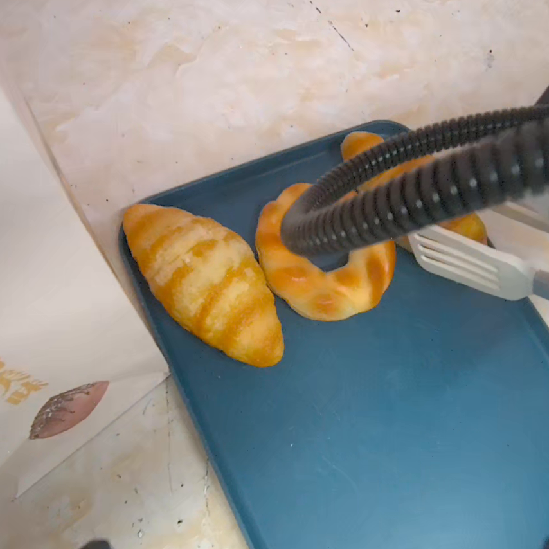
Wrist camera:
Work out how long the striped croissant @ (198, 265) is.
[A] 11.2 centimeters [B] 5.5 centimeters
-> A
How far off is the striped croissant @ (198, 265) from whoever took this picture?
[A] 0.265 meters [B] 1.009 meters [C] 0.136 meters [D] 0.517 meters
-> A
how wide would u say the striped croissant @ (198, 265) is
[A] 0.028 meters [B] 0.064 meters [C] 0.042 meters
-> B
